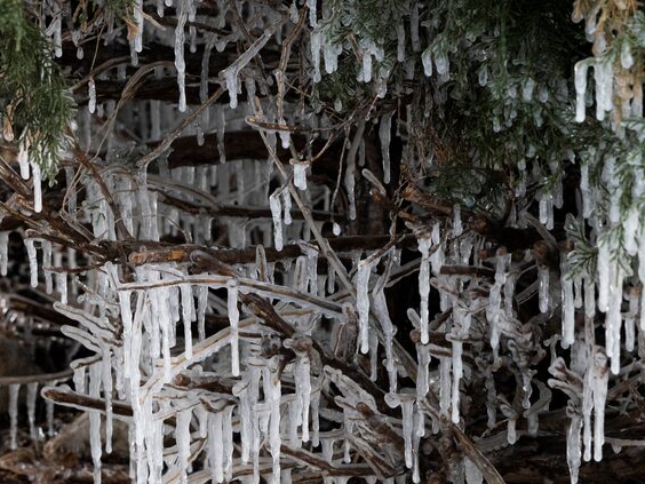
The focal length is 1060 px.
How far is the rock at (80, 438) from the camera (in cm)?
411.3
